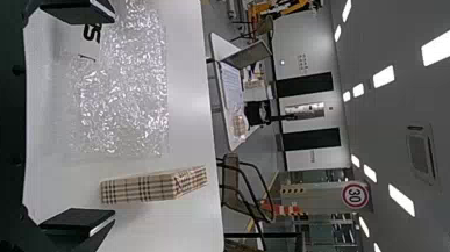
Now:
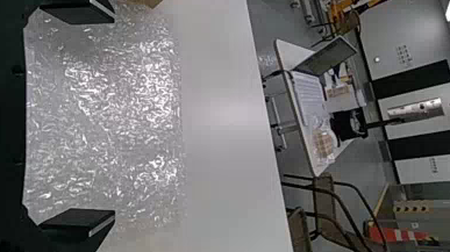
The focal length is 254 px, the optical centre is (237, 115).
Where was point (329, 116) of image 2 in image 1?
[244, 104]
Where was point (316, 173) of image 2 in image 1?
[232, 148]
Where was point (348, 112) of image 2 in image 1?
[258, 102]
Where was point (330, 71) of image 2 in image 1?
[248, 67]
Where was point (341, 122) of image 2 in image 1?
[252, 110]
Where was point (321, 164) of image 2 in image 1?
[236, 141]
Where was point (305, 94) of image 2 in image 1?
[228, 83]
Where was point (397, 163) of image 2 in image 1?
[287, 153]
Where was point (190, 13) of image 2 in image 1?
[166, 5]
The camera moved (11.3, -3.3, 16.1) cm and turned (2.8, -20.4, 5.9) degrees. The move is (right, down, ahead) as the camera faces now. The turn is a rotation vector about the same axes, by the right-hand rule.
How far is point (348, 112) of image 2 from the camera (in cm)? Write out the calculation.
Same point in image 1: (258, 102)
Lens distortion: small
With the camera's turn undone = (258, 102) rotated by (-2.8, 20.4, -5.9) degrees = (355, 107)
Shift in x = 355 - 348 = 7 px, too small to triangulate
Estimated depth ~ 136.7 cm
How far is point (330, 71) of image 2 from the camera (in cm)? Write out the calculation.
Same point in image 1: (248, 67)
Lens distortion: small
With the camera's turn undone = (248, 67) rotated by (-2.8, 20.4, -5.9) degrees = (339, 71)
Shift in x = 339 - 330 = 9 px, too small to triangulate
Estimated depth ~ 162.7 cm
